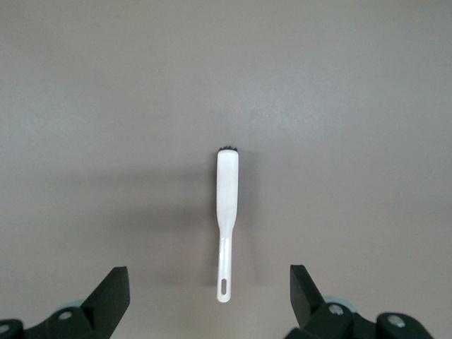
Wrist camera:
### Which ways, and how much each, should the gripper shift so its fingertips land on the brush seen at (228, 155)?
Should be 1.5 cm right, 4.8 cm up and 34.1 cm forward.

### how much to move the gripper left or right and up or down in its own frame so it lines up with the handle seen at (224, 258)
The sideways and vertical offset from the gripper's axis to the handle seen at (224, 258) is 0.9 cm right and 14.4 cm down.

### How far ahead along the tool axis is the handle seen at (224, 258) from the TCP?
33.3 cm in the pointing direction.

